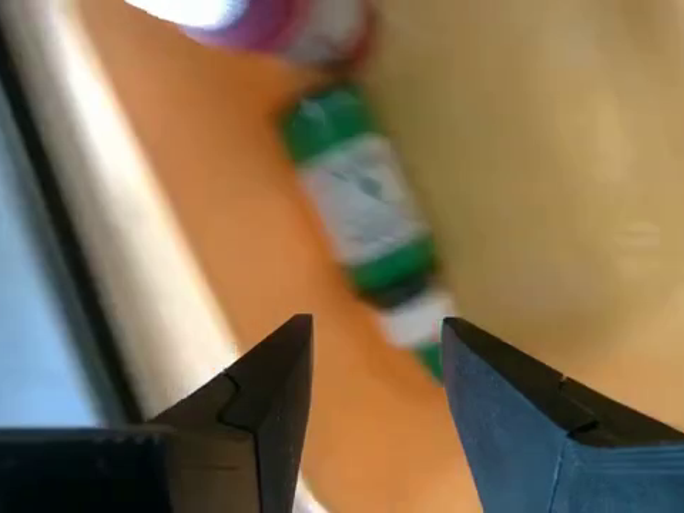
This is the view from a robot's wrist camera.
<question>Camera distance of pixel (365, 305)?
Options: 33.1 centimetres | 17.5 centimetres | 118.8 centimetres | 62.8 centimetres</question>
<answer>17.5 centimetres</answer>
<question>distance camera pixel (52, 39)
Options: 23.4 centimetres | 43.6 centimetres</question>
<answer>23.4 centimetres</answer>
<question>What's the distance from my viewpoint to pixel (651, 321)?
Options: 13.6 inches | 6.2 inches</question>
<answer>6.2 inches</answer>
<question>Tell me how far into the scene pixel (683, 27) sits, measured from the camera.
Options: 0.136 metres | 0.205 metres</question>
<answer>0.136 metres</answer>
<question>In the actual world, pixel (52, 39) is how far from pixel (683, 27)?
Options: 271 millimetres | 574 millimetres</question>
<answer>271 millimetres</answer>
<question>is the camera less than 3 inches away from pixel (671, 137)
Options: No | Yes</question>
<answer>No</answer>
